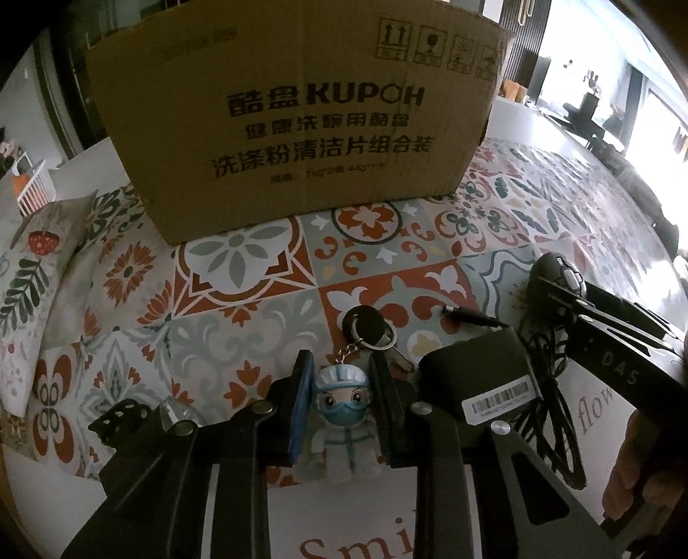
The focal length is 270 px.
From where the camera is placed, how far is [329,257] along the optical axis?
160 millimetres

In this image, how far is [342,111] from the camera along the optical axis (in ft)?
0.372

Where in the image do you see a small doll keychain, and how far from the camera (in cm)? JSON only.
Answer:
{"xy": [344, 413], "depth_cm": 10.0}

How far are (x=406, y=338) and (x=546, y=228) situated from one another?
196 mm

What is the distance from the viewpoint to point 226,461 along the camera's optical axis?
2.10 inches

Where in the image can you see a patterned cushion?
(26, 275)

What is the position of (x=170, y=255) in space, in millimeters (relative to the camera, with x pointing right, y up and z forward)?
(-120, 26, 157)

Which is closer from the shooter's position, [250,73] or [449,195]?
[250,73]

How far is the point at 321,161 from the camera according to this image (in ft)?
0.462

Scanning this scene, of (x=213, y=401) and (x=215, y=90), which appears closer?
(x=215, y=90)

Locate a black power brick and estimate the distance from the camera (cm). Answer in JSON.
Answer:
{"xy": [481, 382], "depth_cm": 9.6}

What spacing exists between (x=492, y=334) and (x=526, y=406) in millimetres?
39

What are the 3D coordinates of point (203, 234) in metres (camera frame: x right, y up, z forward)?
(-0.094, 0.040, 0.161)

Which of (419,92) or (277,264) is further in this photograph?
(277,264)

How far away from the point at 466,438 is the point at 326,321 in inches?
3.59

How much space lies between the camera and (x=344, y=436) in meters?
0.098

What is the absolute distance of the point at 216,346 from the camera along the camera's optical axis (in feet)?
0.420

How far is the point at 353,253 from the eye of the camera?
6.41 inches

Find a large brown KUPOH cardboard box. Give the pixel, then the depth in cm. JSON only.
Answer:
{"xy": [292, 116], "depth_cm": 10.9}

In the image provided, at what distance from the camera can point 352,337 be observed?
131 millimetres

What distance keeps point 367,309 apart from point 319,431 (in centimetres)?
6.5
